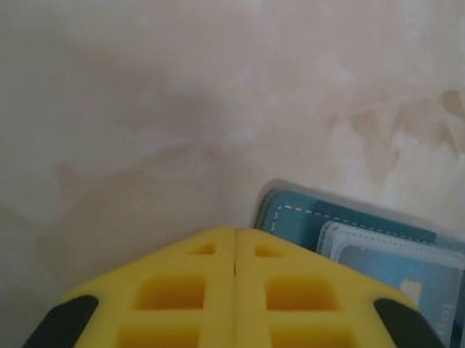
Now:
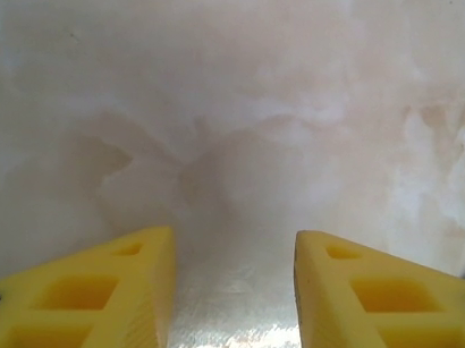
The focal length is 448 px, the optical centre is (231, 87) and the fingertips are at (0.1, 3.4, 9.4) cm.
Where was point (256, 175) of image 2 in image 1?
[146, 224]
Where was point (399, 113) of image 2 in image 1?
[325, 125]
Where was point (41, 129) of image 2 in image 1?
out of view
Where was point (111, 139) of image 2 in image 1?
out of view
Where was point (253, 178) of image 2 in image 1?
[142, 228]
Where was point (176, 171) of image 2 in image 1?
[32, 236]
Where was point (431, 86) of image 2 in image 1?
[361, 89]
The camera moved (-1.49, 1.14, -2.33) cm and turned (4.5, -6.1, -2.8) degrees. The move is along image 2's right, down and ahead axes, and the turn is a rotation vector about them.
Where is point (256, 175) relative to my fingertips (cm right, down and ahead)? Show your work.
Match in image 1: (146, 224)
Lens distortion: small
Corrected for the turn = (146, 224) rotated by (-4.5, 6.1, 2.8) degrees = (185, 258)
Disparity in y = 258 − 175 = 83 px
Pixels from centre = 258 − 87 = 171 px
Depth = (focal length × move down − pixels from centre × move ahead) ÷ disparity = (448 × 1.14 − 171 × (-2.33)) ÷ 83 = (510.72 − (-398.43)) ÷ 83 = 909.15 ÷ 83 = 11.0 cm
Right of the camera = (x − centre x) × depth ÷ focal length = (256 − 231) × 11.0 ÷ 448 = 0.6 cm
Down from the camera = (y − centre y) × depth ÷ focal length = (175 − 87) × 11.0 ÷ 448 = 2.2 cm
Offset = (right, down, depth) − fingertips = (0.6, 2.2, 11.0) − (0.1, 3.4, 9.4) = (0.5, -1.2, 1.6) cm
Between the fingers? no
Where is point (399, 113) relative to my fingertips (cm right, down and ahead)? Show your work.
Match in image 1: (325, 125)
Lens distortion: small
Corrected for the turn = (325, 125) rotated by (-4.5, 6.1, 2.8) degrees = (374, 168)
Disparity in y = 168 − 113 = 55 px
Pixels from centre = 168 − 87 = 81 px
Depth = (focal length × move down − pixels from centre × move ahead) ÷ disparity = (448 × 1.14 − 81 × (-2.33)) ÷ 55 = (510.72 − (-188.73)) ÷ 55 = 699.45 ÷ 55 = 12.7 cm
Right of the camera = (x − centre x) × depth ÷ focal length = (399 − 231) × 12.7 ÷ 448 = 4.8 cm
Down from the camera = (y − centre y) × depth ÷ focal length = (113 − 87) × 12.7 ÷ 448 = 0.7 cm
Offset = (right, down, depth) − fingertips = (4.8, 0.7, 12.7) − (0.1, 3.4, 9.4) = (4.7, -2.7, 3.3) cm
Between the fingers? no
